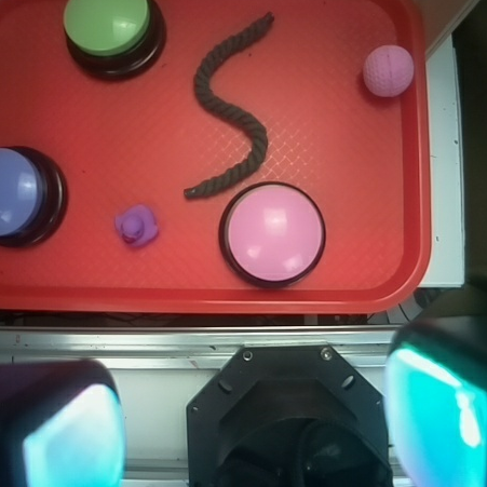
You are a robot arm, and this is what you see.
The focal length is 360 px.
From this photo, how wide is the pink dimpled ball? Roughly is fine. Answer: 4 cm
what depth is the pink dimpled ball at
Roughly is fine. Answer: 27 cm
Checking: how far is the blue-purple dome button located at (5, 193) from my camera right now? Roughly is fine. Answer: 27 cm
